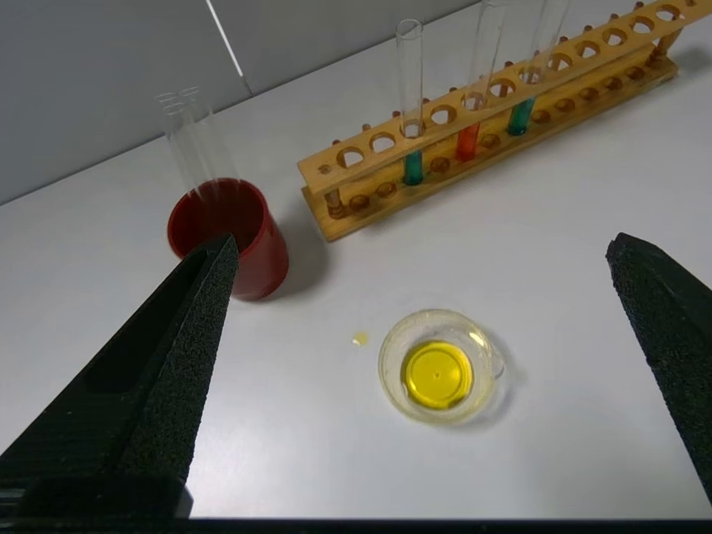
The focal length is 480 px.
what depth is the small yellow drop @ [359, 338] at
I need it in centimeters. 42.3
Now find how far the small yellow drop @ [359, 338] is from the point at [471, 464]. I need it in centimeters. 13.7
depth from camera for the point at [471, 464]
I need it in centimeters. 36.6
